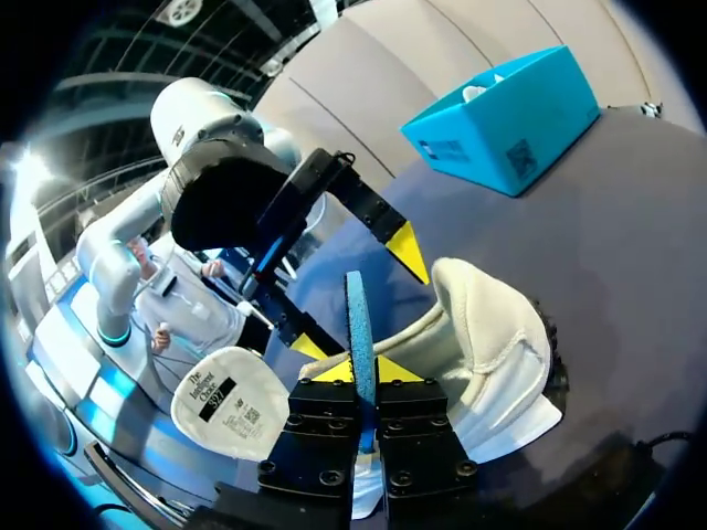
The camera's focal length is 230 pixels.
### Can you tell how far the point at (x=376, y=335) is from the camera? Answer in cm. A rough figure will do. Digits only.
30

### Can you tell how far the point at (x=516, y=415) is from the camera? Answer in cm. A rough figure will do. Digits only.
8

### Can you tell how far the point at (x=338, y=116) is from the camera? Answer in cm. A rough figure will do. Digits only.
146

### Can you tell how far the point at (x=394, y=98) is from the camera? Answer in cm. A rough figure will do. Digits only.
131

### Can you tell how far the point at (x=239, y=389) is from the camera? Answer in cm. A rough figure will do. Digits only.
12

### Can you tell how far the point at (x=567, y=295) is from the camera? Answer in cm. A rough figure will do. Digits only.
14

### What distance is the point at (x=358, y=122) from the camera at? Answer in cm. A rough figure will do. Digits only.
147

